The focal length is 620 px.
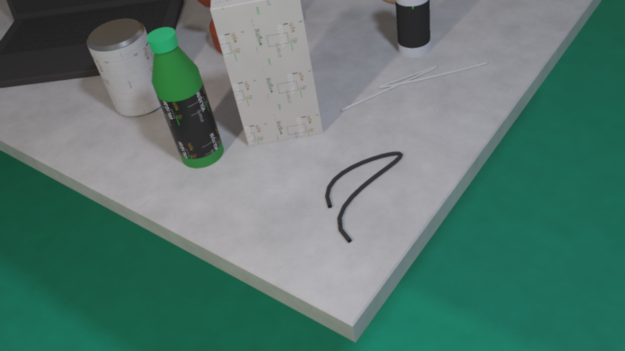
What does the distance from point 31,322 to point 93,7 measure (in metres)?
0.760

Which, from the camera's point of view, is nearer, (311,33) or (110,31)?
(110,31)

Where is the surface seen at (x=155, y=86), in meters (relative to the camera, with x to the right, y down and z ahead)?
(-0.167, -0.096, 0.663)

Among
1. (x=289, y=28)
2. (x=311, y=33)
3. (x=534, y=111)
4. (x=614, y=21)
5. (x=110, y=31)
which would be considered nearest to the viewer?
(x=289, y=28)

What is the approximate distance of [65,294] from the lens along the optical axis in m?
1.455

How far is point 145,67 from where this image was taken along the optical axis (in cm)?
79.1

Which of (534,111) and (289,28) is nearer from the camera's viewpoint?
(289,28)

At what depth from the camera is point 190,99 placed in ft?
2.202

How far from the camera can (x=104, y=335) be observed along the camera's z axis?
1354 mm

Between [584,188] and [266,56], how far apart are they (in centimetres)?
106.3

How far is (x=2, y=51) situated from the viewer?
3.266 ft

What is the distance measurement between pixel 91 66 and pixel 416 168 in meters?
0.527

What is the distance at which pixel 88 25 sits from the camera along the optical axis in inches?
40.14

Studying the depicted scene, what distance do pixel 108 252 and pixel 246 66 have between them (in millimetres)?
1010

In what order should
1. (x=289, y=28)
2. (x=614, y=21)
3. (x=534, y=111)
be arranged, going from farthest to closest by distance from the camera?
(x=614, y=21) → (x=534, y=111) → (x=289, y=28)

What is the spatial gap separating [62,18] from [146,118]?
0.361 metres

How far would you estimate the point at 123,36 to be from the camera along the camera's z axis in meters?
0.768

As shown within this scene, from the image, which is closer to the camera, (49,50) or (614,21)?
(49,50)

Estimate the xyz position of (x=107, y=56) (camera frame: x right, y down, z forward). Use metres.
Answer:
(-0.252, -0.147, 0.762)

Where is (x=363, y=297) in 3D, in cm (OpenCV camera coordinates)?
(4.7, 11.2, 56.8)

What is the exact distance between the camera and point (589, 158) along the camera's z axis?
153.1 cm

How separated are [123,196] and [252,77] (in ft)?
0.670

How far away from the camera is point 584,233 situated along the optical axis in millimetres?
1367
